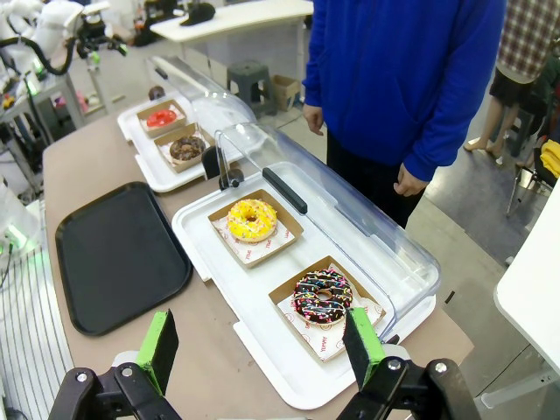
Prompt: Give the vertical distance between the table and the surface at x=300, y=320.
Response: Its height is 17 millimeters.

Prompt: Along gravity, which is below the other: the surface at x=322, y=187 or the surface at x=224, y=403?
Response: The surface at x=224, y=403 is lower.

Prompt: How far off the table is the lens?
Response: The camera is at 481 millimeters.

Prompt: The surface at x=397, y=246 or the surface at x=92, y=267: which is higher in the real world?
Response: The surface at x=397, y=246 is higher.

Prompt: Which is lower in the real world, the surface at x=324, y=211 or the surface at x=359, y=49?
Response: It's the surface at x=324, y=211.

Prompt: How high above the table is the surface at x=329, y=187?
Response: Its height is 166 millimeters.

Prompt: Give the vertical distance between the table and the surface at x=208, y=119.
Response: Its height is 172 millimeters.

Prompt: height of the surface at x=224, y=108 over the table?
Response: Its height is 176 millimeters.

